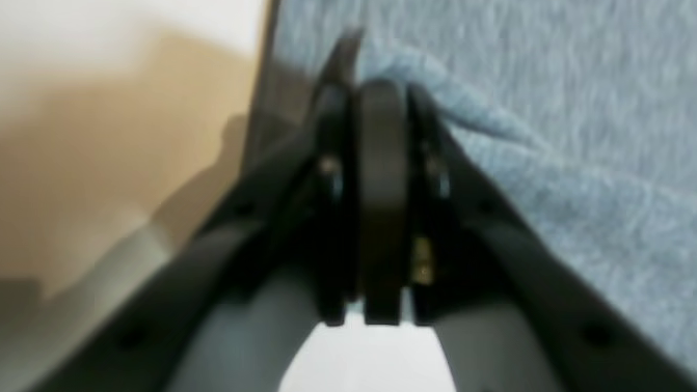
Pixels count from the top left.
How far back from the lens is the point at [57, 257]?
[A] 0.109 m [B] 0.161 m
B
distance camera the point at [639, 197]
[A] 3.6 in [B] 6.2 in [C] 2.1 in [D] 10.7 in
B
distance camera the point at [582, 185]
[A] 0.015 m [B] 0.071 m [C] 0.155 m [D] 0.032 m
C
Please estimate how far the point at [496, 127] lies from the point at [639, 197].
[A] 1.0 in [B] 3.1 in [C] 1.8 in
C
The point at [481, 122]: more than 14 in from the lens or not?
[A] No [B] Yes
A
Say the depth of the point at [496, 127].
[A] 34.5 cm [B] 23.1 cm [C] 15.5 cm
C
